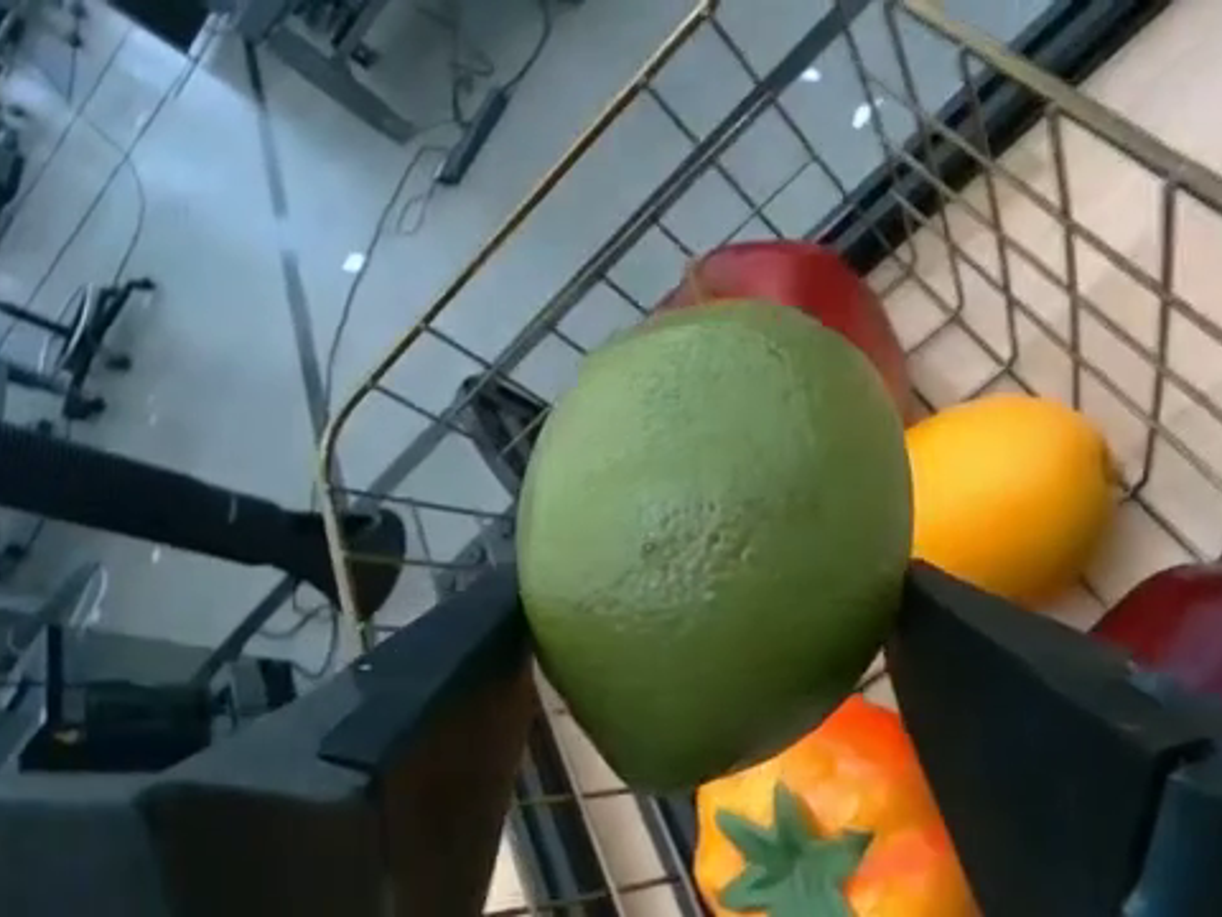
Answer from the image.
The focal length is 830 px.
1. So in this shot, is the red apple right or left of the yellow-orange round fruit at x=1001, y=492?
left
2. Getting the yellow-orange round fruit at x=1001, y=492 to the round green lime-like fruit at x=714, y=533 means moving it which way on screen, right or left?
left
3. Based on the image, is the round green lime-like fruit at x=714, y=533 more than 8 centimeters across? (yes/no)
No
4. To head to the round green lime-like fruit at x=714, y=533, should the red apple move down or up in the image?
down
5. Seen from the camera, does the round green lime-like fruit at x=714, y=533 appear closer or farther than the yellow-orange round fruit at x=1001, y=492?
closer
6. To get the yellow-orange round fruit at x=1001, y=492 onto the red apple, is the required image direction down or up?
up
